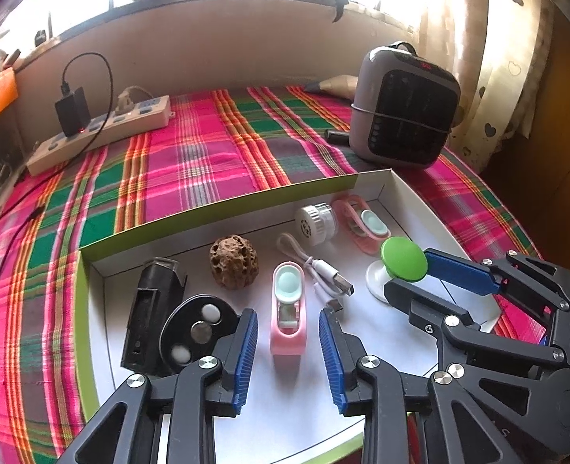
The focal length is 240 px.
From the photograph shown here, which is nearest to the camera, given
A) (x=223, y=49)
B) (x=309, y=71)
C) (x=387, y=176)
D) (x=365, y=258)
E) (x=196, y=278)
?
(x=196, y=278)

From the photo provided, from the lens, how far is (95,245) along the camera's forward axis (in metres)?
0.12

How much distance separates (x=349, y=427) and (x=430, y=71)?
29.2 centimetres

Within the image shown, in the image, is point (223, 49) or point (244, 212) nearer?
point (244, 212)

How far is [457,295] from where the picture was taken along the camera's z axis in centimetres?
14.8

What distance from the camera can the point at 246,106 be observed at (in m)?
0.34

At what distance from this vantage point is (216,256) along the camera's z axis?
13.1 centimetres

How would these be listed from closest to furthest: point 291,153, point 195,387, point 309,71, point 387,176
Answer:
point 195,387, point 387,176, point 291,153, point 309,71

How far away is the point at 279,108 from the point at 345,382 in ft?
1.19

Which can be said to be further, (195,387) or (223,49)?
(223,49)

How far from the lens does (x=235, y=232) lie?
0.17 m

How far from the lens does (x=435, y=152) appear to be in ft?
0.76

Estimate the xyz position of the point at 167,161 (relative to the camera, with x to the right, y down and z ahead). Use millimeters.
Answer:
(-123, -76, 228)

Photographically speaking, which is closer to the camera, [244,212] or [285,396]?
[285,396]

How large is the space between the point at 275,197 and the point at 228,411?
127 mm

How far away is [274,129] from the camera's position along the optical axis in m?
0.29

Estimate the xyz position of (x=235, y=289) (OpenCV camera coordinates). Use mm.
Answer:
(-31, 35, 144)

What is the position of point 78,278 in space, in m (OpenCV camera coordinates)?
(-0.119, 0.023, 0.101)

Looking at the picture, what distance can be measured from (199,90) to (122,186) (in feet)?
0.95

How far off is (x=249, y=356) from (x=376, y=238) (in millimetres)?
113

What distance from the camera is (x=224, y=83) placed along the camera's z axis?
0.40 meters

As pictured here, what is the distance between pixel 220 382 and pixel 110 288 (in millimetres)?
117

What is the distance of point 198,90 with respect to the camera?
1.282ft
